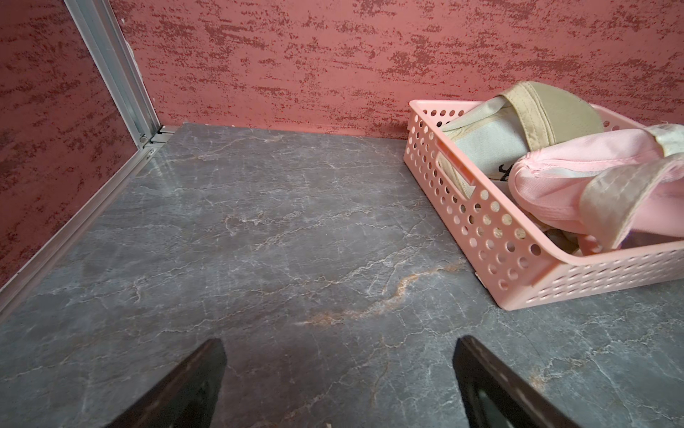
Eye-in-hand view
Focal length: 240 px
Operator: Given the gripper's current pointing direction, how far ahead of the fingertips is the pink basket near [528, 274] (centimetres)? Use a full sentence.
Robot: Only counting the approach direction, the pink basket near [528, 274] is forward of the fingertip plane by 8.0 cm.
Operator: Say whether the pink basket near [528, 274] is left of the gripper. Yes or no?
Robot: No
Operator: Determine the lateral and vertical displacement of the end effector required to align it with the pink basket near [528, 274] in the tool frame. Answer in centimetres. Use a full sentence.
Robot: To center the pink basket near [528, 274] on the tool axis, the gripper moves 14.3 cm right and 3.3 cm down.
